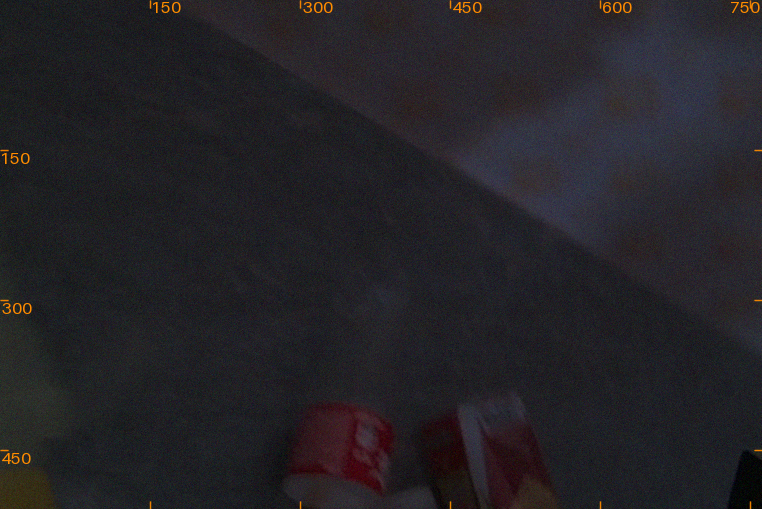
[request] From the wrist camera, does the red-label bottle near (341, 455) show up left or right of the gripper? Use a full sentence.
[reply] In this image, the red-label bottle near (341, 455) sits on the gripper's left.
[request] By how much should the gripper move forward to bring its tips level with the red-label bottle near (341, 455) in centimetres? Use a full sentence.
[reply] The fingertips would draw even with the red-label bottle near (341, 455) after a forward move of 23.4 cm.
